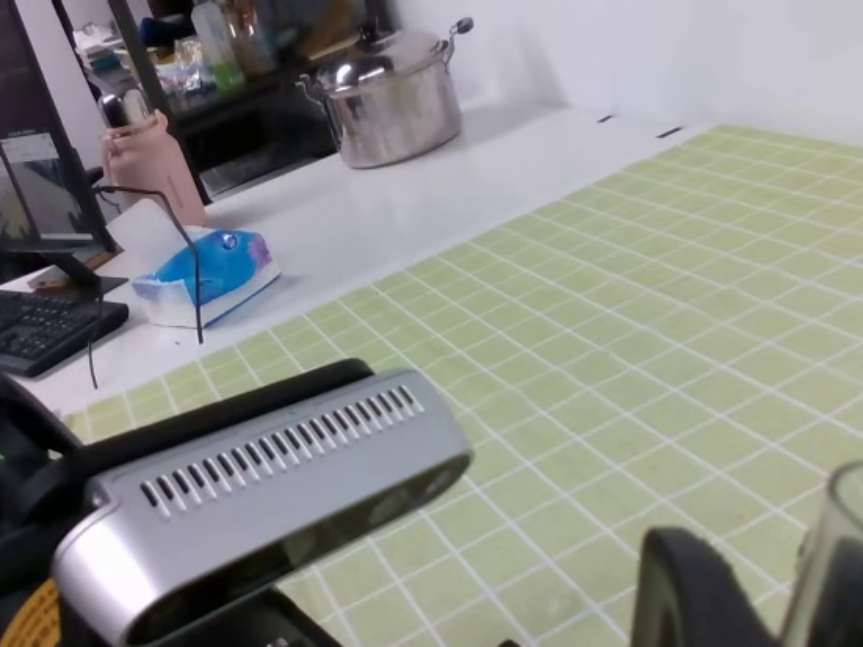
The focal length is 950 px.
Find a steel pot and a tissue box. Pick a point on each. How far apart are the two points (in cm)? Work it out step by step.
Steel pot: pixel (386, 97), depth ≈ 141.0 cm
Tissue box: pixel (240, 267), depth ≈ 111.6 cm
Gap across the image ≈ 33.6 cm
Depth gap = 141.0 - 111.6 = 29.4 cm
Distance = √(gap across the image² + depth gap²) = √(33.6² + 29.4²) = 44.6 cm
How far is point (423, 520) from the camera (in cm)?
61.4
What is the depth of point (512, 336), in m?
0.81
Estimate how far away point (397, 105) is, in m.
1.42
